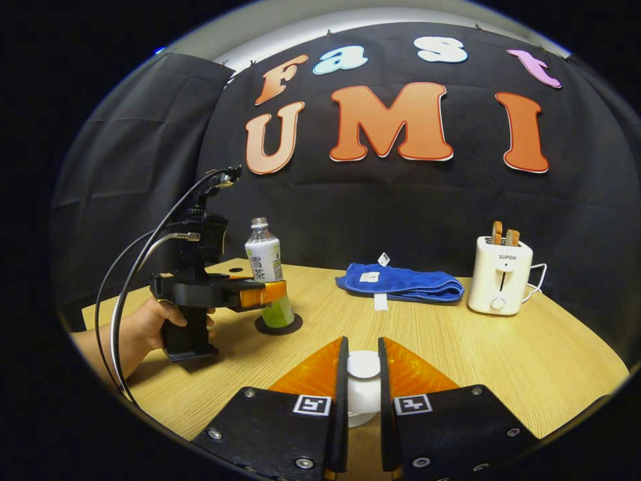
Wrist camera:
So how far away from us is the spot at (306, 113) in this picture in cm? 64cm.
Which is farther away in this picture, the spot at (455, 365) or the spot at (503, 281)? The spot at (503, 281).
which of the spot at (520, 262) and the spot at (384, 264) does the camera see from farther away The spot at (384, 264).
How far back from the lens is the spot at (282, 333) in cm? 33cm.
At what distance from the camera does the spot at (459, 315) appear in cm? 33cm.
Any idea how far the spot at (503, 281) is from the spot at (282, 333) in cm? 42cm.
